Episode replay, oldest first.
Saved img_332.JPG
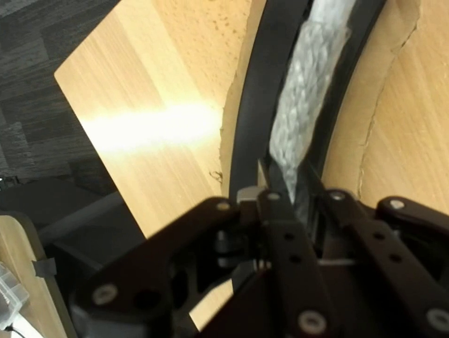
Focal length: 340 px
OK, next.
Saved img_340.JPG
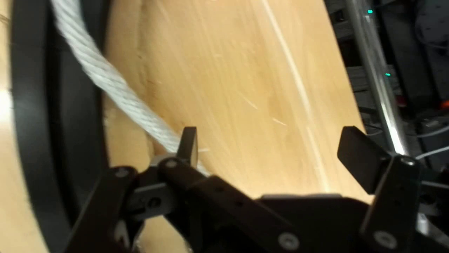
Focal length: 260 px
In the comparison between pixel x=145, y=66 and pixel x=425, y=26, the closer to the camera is pixel x=145, y=66.
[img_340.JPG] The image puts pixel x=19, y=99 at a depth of 206 millimetres.
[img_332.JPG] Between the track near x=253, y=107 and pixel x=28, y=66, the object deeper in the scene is pixel x=28, y=66.
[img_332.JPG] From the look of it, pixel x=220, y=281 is 120 millimetres from the camera.
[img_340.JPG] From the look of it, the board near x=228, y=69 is 284 millimetres from the camera.
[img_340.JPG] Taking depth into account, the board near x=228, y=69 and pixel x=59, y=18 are 157 millimetres apart.
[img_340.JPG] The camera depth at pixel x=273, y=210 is 76 millimetres.
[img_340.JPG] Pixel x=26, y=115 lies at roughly 208 millimetres from the camera.
